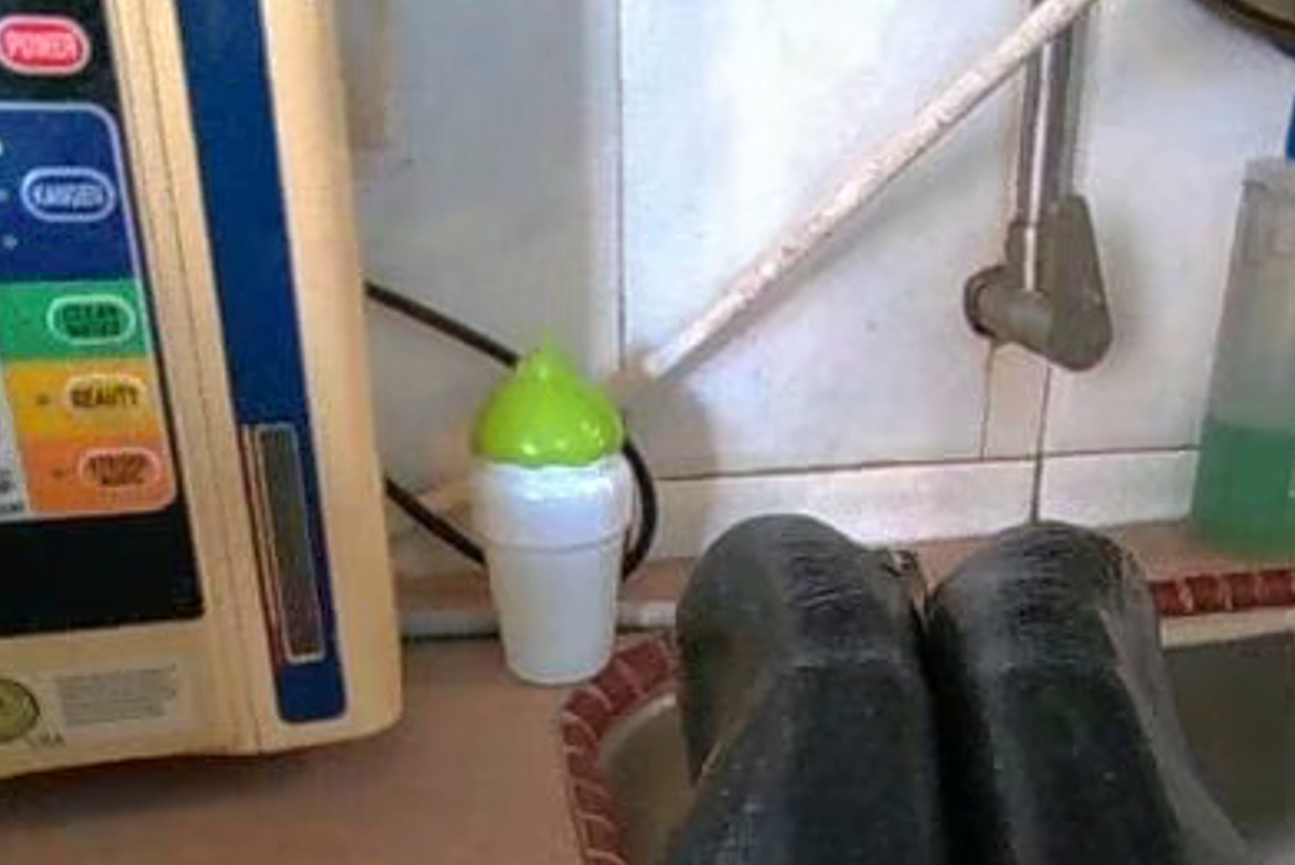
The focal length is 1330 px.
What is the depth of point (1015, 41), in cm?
46.7
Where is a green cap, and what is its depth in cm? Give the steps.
Pixel: (548, 422)
Edge pixels: (501, 386), (583, 463)
Size in the image = √((583 - 501)² + (463 - 386)²) = 112 px
True size ≈ 3.6 cm
Distance = focal length × true size / size in the image = 1330 × 3.6 / 112 = 42.8 cm
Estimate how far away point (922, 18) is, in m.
0.522
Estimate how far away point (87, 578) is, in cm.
33.6
